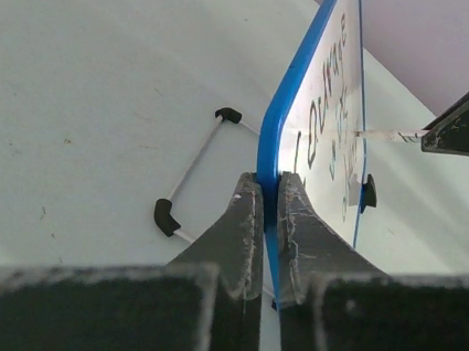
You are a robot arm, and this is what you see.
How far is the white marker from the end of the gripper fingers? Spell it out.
Twenty-six centimetres.
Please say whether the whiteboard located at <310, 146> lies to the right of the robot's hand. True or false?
True.
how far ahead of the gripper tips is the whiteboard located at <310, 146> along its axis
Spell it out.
Four centimetres.
